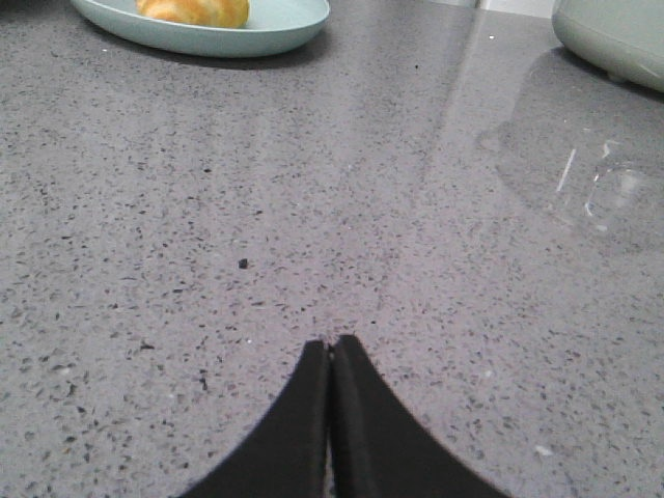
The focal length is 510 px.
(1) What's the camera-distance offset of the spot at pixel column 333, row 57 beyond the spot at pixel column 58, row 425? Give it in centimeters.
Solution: 26.6 cm
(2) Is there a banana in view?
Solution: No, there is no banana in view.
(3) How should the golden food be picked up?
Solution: Gently, without squeezing it.
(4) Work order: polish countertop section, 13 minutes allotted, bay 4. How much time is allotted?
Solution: The allotted time is 13 minutes.
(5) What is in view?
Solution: Speckled countertop, pale blue plate, golden bread-like food, pale rounded object, dark gripper.
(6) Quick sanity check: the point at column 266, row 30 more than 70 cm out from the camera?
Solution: no
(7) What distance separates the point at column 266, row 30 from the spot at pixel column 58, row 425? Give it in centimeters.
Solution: 29.0 cm
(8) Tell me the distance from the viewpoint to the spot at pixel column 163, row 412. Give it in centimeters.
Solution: 14.4 cm
